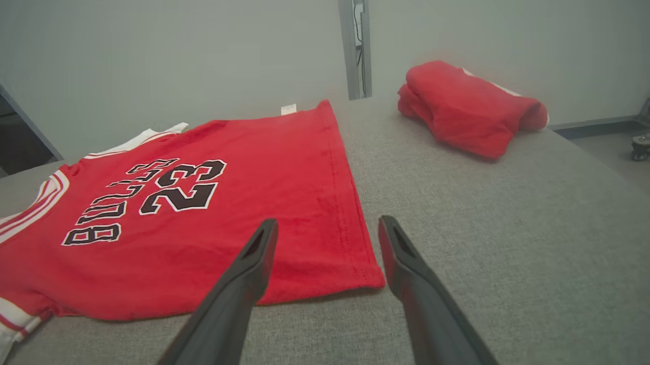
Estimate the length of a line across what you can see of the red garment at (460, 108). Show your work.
Actual size ≈ 13.4 cm
Opposite edges: (403, 84), (516, 132)
Apparent size = √((516 − 403)² + (132 − 84)²) = 123 px
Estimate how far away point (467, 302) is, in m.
0.153
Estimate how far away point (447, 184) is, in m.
0.225
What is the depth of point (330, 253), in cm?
18.2
